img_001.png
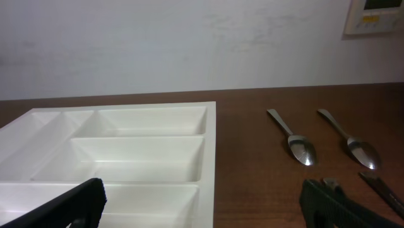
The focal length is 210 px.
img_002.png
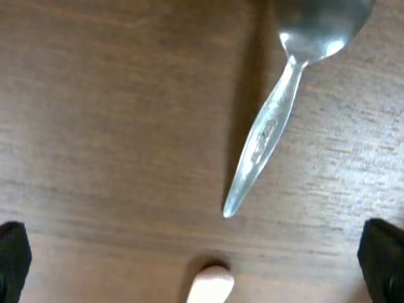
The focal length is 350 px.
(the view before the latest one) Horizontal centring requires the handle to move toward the left.
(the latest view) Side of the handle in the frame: right.
